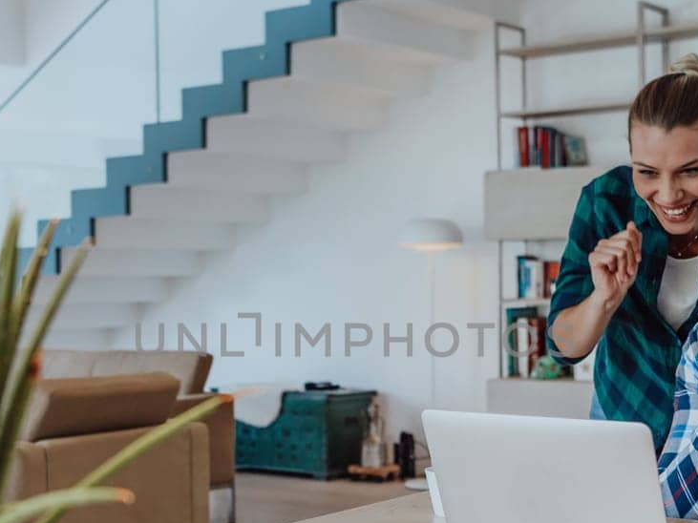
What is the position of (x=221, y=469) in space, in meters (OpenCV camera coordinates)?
(-0.63, 1.02, 6.58)

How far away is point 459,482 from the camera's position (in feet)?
5.76

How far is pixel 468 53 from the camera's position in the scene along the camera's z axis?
8.15m

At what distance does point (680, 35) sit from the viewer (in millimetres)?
7214

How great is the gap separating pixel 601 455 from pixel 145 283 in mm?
8154

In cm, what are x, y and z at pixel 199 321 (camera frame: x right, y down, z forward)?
(-106, 42, 952)

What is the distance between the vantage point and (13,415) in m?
0.85

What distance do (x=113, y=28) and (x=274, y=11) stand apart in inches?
43.7

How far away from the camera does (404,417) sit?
839cm

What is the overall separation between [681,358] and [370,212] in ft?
20.8

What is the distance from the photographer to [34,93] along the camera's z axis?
823 cm

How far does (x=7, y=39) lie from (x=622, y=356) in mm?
7799

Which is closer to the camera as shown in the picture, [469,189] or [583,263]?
[583,263]

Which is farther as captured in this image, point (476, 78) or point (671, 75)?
point (476, 78)

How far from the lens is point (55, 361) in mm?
8201

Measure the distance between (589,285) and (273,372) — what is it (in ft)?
20.7

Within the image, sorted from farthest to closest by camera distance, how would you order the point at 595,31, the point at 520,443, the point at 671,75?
the point at 595,31 > the point at 671,75 > the point at 520,443

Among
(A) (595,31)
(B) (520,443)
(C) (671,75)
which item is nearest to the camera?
(B) (520,443)

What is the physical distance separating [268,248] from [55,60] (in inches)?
76.1

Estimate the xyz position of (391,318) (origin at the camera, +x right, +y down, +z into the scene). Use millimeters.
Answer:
(266, 360, 8500)

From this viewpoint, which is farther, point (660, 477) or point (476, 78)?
point (476, 78)

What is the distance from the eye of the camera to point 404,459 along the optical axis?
799 centimetres

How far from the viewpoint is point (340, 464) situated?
801 centimetres
